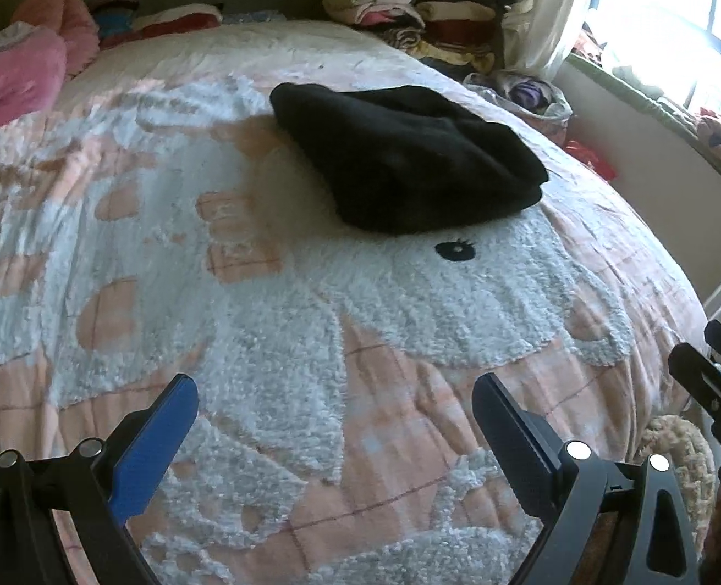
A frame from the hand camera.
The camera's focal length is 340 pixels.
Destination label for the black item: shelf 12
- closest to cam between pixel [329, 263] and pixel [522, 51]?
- Pixel [329, 263].
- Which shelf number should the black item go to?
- Shelf 12
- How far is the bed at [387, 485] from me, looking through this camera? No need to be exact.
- 14cm.
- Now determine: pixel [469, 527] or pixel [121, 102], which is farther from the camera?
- Pixel [121, 102].
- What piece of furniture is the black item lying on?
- Bed
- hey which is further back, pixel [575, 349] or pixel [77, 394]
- Pixel [575, 349].
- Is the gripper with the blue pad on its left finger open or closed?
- The gripper is open.
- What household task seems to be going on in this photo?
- Folding a garment
